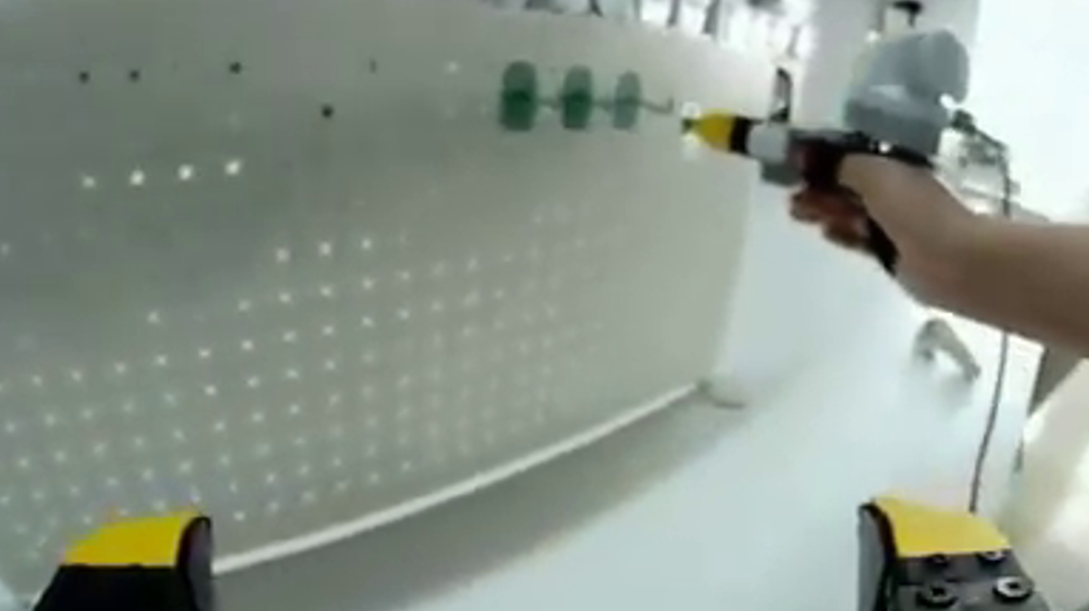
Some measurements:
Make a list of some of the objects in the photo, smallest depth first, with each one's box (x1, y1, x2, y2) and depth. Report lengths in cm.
1. green plastic part: [498, 63, 540, 131]; 38.4 cm
2. green plastic part: [560, 68, 594, 131]; 41.0 cm
3. green plastic part: [611, 71, 643, 131]; 44.3 cm
4. white storage bin: [725, 6, 773, 54]; 408.2 cm

